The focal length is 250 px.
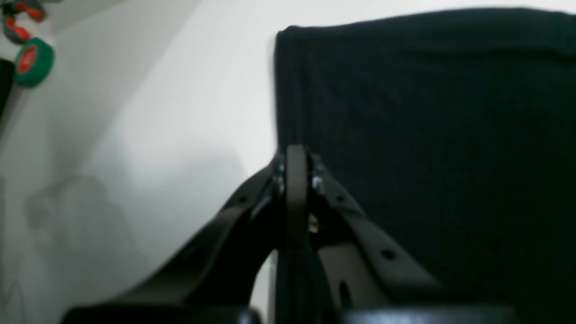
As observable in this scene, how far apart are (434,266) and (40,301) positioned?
33.1 centimetres

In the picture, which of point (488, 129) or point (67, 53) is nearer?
point (488, 129)

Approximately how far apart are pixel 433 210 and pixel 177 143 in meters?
0.21

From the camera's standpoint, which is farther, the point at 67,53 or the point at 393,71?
the point at 67,53

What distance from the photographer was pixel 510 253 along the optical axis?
0.445 feet

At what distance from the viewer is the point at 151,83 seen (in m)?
0.25

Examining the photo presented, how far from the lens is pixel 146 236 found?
20.4 centimetres

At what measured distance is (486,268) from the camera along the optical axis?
137 millimetres

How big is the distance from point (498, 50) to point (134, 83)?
0.32 metres

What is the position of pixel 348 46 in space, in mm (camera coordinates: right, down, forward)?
(43, -93, 191)

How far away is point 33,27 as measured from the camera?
31.6 cm

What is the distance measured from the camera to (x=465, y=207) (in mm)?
147

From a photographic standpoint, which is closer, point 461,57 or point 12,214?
point 461,57

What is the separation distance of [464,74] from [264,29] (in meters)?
0.17

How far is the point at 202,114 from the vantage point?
217 mm

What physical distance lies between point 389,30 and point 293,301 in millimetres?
206

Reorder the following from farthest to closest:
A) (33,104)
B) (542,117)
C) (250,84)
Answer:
1. (33,104)
2. (250,84)
3. (542,117)

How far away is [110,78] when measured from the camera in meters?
0.27

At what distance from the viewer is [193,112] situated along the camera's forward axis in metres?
0.22

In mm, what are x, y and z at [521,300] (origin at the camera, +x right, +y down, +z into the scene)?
(123, 73, 128)

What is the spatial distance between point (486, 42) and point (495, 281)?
15.4 centimetres

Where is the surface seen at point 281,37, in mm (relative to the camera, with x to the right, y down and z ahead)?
(-9, -110, 211)

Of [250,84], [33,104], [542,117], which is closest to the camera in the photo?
[542,117]
